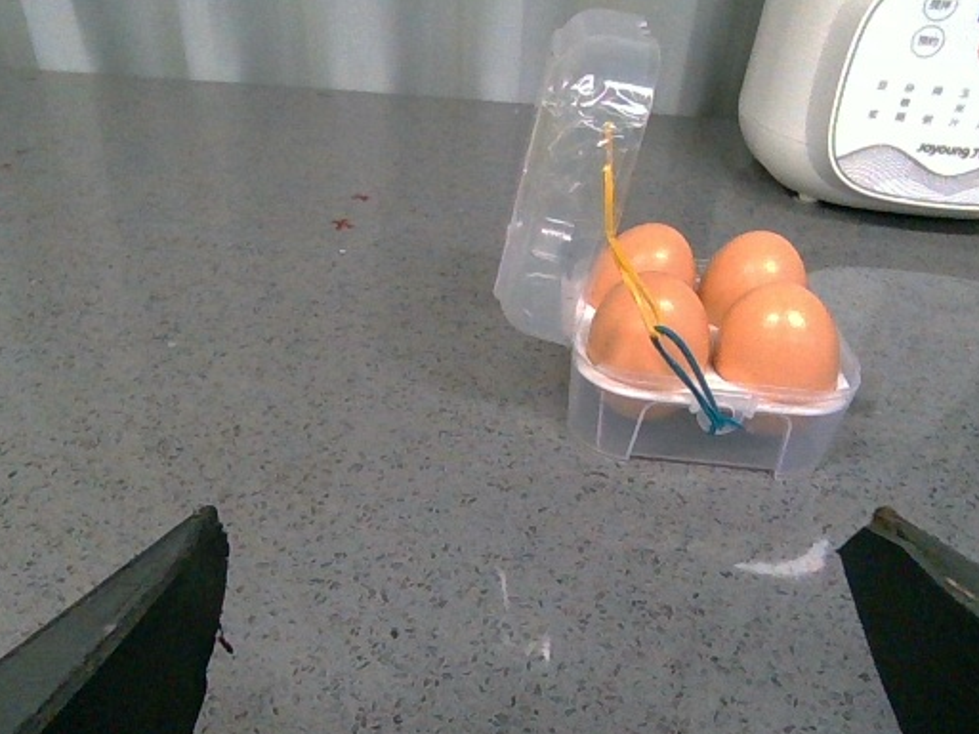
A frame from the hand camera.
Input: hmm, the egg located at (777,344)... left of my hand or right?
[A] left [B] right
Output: [B] right
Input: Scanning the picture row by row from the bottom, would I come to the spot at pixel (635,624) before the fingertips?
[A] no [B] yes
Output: [B] yes
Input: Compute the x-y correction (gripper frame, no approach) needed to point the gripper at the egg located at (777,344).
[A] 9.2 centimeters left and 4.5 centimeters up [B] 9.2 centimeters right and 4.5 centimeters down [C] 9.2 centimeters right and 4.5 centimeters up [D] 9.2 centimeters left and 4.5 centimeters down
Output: [B] 9.2 centimeters right and 4.5 centimeters down
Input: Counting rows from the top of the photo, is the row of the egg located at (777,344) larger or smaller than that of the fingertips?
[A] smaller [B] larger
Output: [A] smaller
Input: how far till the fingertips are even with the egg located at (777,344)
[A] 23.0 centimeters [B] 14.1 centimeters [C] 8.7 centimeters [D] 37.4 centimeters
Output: [B] 14.1 centimeters
